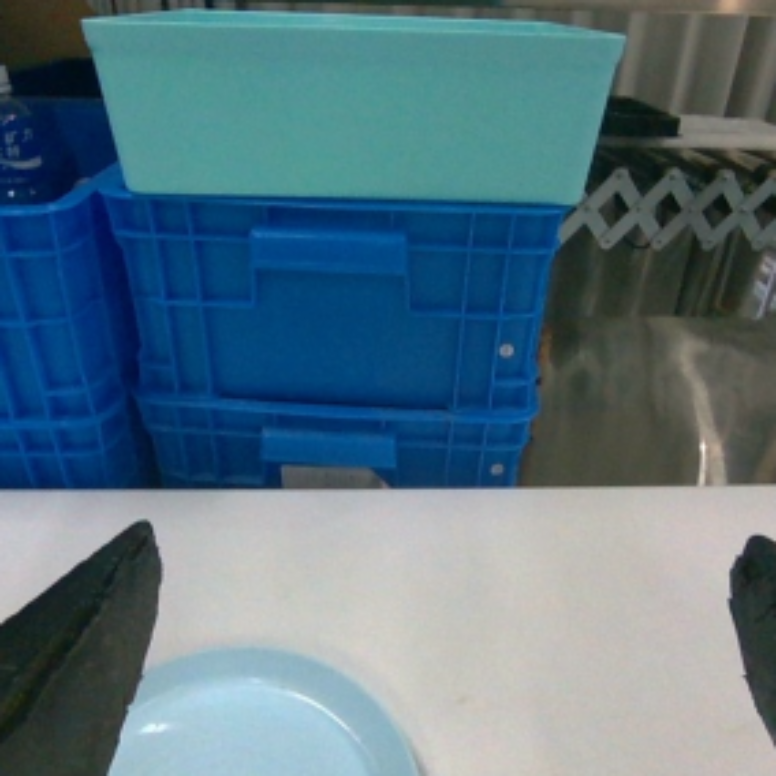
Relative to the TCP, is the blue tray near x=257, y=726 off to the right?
no
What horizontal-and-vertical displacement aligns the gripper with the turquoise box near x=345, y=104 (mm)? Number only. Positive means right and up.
-36, 13
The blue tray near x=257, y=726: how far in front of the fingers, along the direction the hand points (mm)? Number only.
141
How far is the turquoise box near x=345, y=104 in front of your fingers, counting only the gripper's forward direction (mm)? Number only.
369
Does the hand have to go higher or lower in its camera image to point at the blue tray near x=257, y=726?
down
